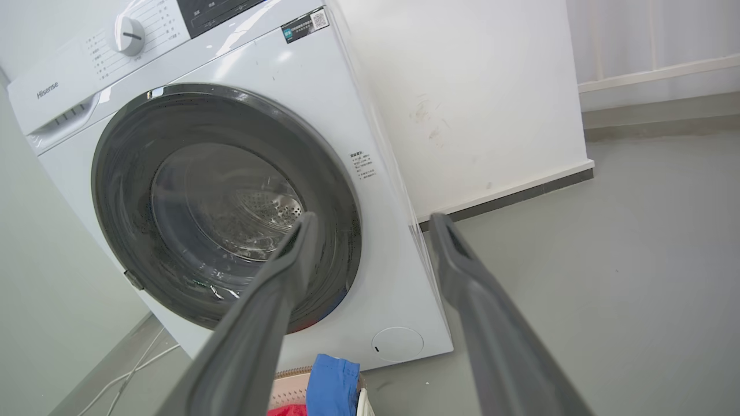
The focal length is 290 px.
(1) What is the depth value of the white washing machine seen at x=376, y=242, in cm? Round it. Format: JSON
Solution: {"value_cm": 52}
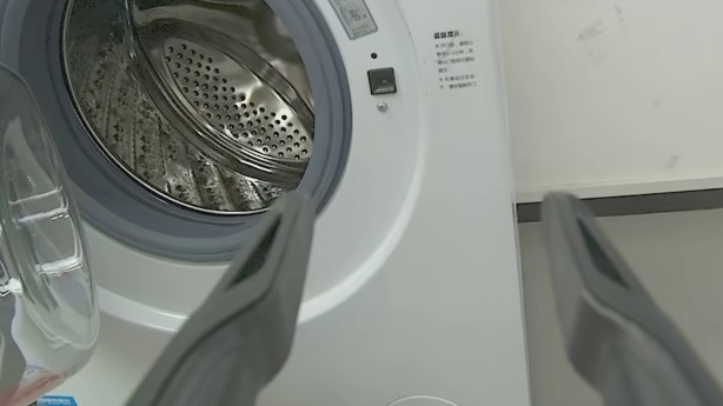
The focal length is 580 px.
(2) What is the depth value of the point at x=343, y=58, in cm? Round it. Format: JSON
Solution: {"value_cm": 48}
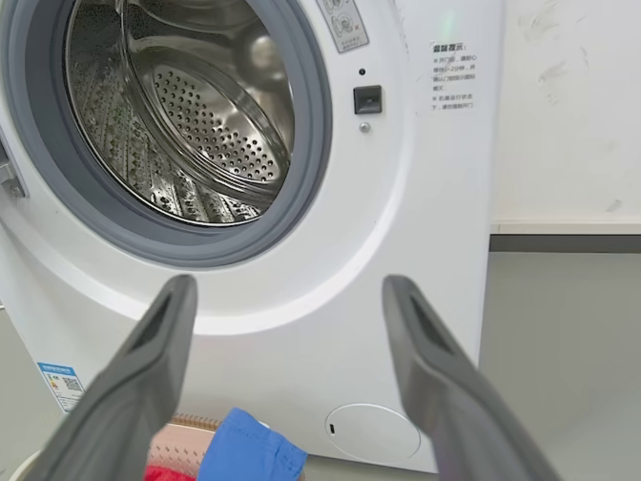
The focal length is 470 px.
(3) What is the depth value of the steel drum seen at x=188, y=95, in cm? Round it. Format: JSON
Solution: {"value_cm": 81}
